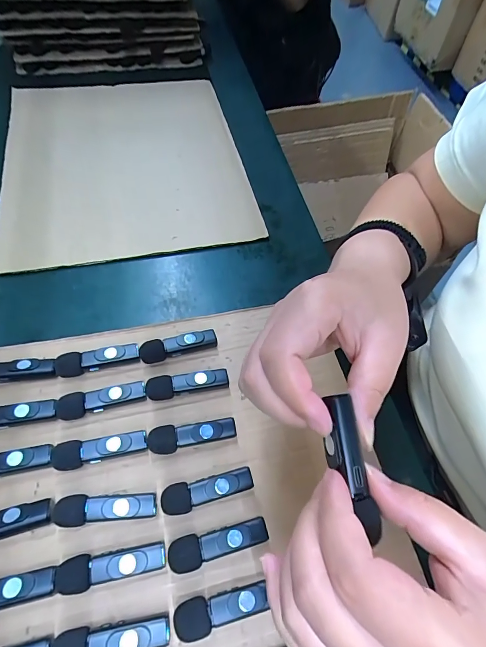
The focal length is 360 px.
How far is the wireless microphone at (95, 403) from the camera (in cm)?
28.3
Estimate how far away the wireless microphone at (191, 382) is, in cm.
29.5
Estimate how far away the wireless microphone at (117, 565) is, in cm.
23.0
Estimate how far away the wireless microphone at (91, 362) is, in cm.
30.0
